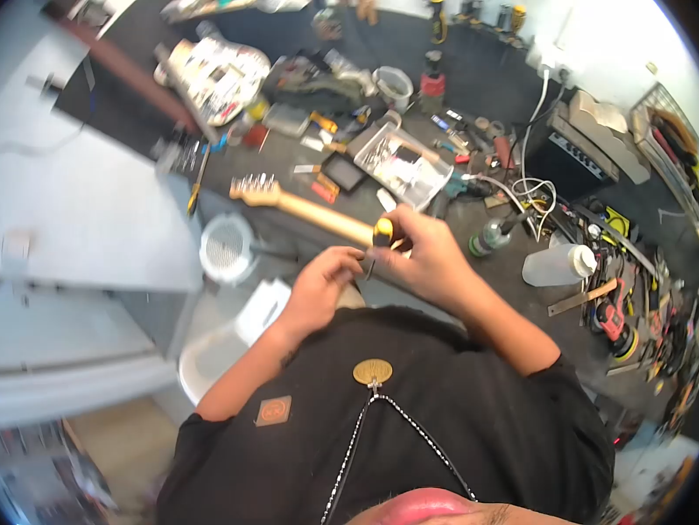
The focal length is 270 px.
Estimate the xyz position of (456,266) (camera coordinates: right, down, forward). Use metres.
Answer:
(0.130, 0.005, 0.307)

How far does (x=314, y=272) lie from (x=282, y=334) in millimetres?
99

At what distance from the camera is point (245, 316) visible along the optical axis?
1.11 metres

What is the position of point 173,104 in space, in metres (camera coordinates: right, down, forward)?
(-0.648, -0.594, 0.714)

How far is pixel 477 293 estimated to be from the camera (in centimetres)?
30.9

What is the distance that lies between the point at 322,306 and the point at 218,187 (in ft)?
3.52

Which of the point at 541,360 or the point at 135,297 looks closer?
the point at 541,360

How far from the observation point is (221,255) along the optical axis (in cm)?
112.6

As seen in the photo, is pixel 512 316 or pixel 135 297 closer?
pixel 512 316

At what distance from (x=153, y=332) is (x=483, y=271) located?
197.1 centimetres

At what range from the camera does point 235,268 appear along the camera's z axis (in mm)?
1117

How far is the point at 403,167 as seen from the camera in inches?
26.42

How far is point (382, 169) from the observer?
26.83 inches

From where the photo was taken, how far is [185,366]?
79.2 cm

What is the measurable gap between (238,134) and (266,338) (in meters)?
0.76

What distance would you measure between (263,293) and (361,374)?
0.94 meters

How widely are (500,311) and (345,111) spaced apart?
710mm

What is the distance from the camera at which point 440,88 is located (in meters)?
0.64

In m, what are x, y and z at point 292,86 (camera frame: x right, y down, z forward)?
(-0.153, -0.495, 0.628)

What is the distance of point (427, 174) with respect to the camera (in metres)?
0.67
